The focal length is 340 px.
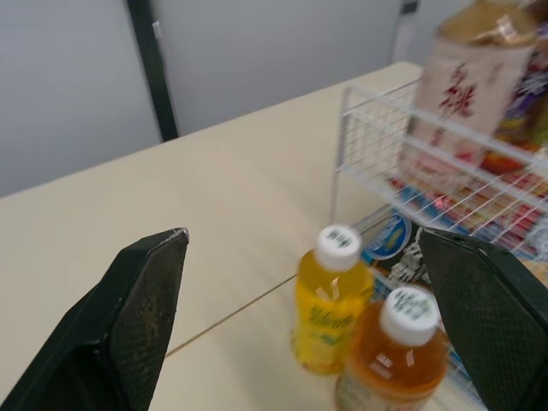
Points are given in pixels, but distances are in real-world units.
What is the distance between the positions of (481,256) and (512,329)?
0.016 metres

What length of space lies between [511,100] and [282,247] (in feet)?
0.907

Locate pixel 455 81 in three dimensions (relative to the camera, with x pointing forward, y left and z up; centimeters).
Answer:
(21.7, -11.7, 8.1)

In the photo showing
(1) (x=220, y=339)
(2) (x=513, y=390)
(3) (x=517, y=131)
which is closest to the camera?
(2) (x=513, y=390)

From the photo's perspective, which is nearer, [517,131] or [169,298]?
[169,298]

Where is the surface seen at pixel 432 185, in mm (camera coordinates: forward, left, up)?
(263, -123, 16)

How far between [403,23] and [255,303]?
985mm

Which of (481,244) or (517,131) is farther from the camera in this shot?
(517,131)

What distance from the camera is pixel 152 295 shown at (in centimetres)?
7.3

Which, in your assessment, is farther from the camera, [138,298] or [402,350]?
[402,350]

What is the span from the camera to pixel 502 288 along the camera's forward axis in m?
0.066

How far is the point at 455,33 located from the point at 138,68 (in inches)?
24.89

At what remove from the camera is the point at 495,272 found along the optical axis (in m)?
0.069

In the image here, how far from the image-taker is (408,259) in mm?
310

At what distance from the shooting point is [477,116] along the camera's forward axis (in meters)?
0.226

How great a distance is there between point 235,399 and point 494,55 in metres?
0.328

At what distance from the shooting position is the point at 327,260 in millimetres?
224

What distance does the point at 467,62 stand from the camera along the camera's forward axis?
0.685ft

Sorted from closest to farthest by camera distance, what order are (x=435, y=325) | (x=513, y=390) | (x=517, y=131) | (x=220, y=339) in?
(x=513, y=390)
(x=435, y=325)
(x=517, y=131)
(x=220, y=339)

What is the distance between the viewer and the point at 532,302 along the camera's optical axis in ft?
0.198

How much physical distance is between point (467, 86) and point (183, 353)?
13.02 inches

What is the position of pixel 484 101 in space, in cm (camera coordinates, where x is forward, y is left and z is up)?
(21.8, -13.6, 6.8)

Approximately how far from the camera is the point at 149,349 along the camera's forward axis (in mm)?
70
